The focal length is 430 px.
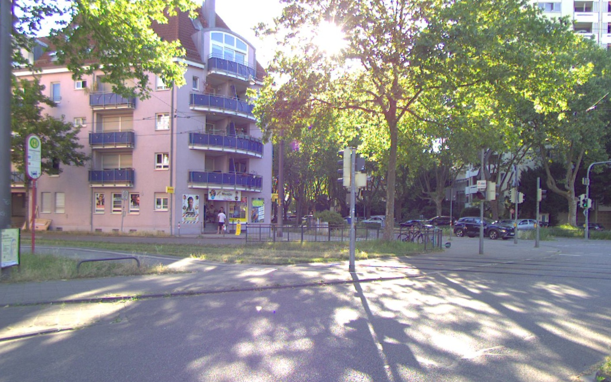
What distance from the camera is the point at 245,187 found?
3471cm

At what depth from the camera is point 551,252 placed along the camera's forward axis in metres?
18.7

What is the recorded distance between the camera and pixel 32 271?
10.2 meters

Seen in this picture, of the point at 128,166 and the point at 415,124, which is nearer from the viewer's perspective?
the point at 415,124

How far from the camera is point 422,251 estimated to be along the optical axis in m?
18.5

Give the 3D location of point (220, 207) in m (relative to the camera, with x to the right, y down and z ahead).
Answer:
(-6.46, 1.18, 32.35)

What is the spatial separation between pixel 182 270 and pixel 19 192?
3797 cm

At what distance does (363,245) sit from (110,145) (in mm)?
21537

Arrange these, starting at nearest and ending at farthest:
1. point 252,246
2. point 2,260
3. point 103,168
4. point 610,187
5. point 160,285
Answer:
point 160,285 < point 2,260 < point 252,246 < point 103,168 < point 610,187

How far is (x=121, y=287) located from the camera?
8697mm

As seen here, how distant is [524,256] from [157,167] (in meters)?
23.9

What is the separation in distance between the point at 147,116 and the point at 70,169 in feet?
24.9

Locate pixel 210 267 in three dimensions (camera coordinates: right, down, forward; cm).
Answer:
(-277, 214, 1228)

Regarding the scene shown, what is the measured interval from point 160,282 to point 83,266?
9.80 feet

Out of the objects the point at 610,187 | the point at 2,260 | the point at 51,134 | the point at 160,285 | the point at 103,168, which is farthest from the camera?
the point at 610,187

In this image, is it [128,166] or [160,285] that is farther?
[128,166]

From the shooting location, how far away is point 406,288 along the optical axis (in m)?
9.35

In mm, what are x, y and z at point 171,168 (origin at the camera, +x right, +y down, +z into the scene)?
(-9532, -1544, 30303)

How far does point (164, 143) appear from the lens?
3056 cm

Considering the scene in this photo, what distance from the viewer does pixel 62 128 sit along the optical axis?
97.1ft

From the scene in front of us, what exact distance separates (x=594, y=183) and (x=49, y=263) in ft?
196

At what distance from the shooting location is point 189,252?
49.4ft

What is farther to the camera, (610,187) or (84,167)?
(610,187)
